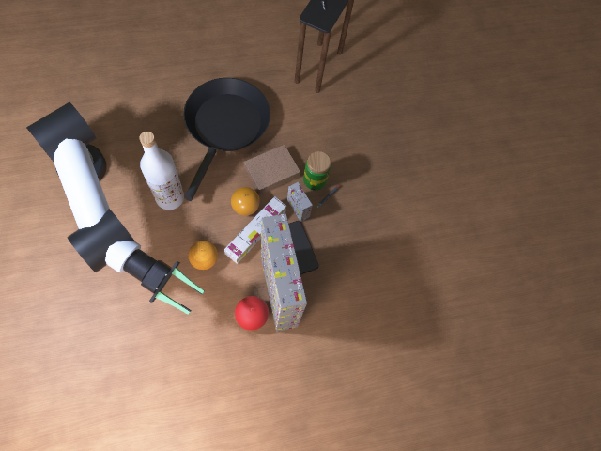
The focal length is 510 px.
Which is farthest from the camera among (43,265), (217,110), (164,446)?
(217,110)

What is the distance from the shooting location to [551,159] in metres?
1.489

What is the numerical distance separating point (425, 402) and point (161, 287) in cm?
67.8

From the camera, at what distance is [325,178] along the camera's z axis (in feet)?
4.371

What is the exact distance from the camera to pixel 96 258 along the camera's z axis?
1026 millimetres

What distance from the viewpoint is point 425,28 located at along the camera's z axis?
1.634 meters

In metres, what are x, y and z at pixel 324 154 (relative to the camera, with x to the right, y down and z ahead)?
(0.062, -0.183, 1.306)

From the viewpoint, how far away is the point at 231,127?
56.68 inches

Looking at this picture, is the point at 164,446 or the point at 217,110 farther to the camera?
the point at 217,110

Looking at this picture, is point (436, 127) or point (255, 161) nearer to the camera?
point (255, 161)

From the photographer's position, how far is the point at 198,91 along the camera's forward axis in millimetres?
1436

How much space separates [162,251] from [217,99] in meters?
0.480

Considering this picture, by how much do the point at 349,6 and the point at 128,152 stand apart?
0.729m

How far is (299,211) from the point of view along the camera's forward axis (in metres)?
1.320

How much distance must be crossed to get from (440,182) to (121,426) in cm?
102.6

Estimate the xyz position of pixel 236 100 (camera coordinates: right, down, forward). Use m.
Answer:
(-0.188, -0.365, 1.474)

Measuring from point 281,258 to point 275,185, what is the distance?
0.388 meters

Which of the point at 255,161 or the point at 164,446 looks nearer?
the point at 164,446

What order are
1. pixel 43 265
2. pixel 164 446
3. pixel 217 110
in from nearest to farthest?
pixel 164 446 < pixel 43 265 < pixel 217 110

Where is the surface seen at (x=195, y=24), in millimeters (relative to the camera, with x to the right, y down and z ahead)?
(-325, -622, 1568)

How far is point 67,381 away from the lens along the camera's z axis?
3.822 ft

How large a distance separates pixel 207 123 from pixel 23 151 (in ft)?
1.625

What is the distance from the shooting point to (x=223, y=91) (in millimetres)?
1473
